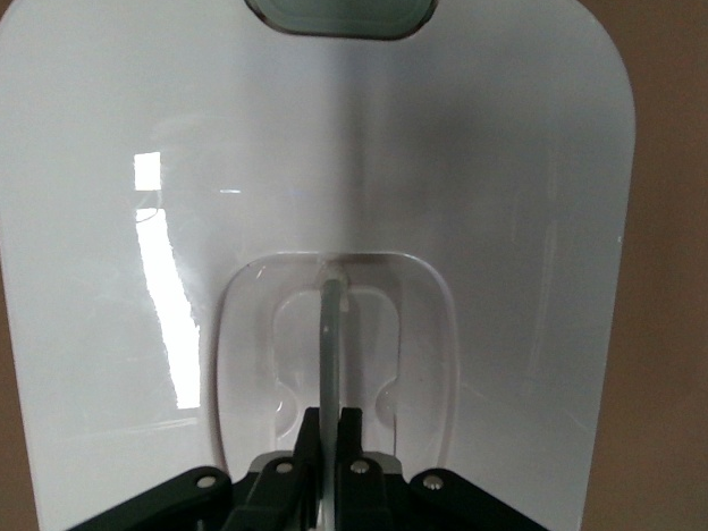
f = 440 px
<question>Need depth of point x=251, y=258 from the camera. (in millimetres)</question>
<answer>193 millimetres</answer>
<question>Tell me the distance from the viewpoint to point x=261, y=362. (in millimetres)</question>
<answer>199 millimetres</answer>
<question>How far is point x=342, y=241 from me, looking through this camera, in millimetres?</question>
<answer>197 millimetres</answer>
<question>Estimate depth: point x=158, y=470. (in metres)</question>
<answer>0.197 metres</answer>
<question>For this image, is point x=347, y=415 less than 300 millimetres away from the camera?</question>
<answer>yes</answer>
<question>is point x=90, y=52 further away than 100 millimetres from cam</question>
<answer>yes</answer>
